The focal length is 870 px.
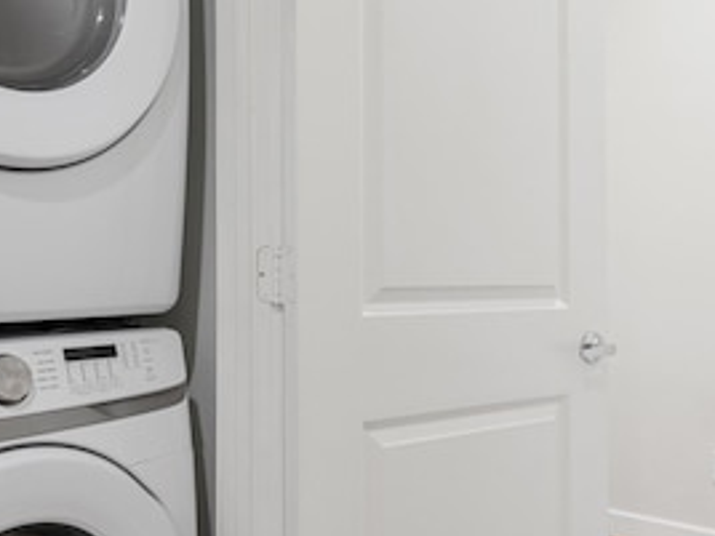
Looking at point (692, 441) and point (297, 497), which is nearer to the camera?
point (297, 497)

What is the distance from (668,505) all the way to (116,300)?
8.32ft

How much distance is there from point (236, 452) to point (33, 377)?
391mm

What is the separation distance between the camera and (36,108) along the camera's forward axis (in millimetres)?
1045

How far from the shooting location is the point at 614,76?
3257mm

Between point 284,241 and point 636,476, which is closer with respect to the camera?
point 284,241

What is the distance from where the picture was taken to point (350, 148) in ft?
4.43

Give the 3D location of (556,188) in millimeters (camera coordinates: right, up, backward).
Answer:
(374, 154, -1731)

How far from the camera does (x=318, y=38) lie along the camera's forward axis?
130cm

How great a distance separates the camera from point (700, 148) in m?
3.08

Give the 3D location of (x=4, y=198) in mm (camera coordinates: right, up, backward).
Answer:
(-435, 85, -1032)

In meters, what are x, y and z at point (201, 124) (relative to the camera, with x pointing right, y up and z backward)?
(-0.27, 0.25, -1.47)

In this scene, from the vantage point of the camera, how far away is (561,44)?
1.75 metres

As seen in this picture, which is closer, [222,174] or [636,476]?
[222,174]

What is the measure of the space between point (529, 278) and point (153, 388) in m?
0.77

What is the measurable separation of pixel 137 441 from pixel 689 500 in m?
2.46

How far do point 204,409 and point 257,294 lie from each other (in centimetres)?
24

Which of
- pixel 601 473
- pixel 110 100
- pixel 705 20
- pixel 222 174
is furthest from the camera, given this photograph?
pixel 705 20

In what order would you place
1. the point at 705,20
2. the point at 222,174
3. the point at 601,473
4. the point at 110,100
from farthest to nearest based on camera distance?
the point at 705,20, the point at 601,473, the point at 222,174, the point at 110,100

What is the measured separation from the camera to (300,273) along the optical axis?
128 centimetres

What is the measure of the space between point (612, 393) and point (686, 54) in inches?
47.4

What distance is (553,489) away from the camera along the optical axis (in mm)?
1718

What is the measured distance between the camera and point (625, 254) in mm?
3242
